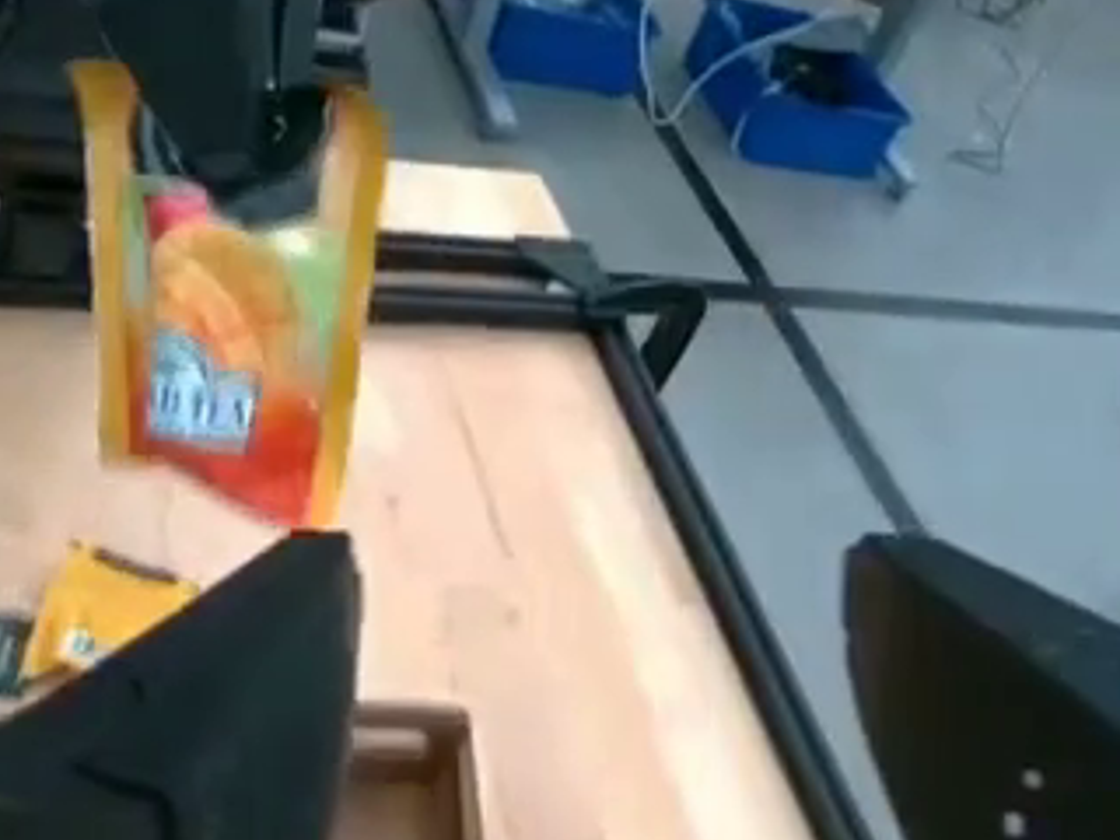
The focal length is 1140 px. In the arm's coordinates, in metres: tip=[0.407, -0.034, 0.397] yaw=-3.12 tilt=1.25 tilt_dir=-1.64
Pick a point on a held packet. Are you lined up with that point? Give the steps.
Held packet: pixel (225, 327)
Going straight down, the gripper lands: below the picture
Error right in the picture ~ -0.044 m
Error up in the picture ~ 0.083 m
Picture right, in the arm's axes = (cos(yaw), sin(yaw)) = (cos(-3.12), sin(-3.12)) = (-1.000, -0.022)
Picture up, in the arm's axes = (-sin(yaw), cos(yaw)) = (0.022, -1.000)
Move = error right * picture right + error up * picture up = -0.044 * (-1.000, -0.022) + 0.083 * (0.022, -1.000) = (0.046, -0.082) m
New position = tip + move = (0.407, -0.034) + (0.046, -0.082) = (0.453, -0.116) m
Length of the move = sqrt(0.046**2 + (-0.082)**2) = 0.094 m
Lined up (within 0.02 m)? 0.094 >= 0.02, so no
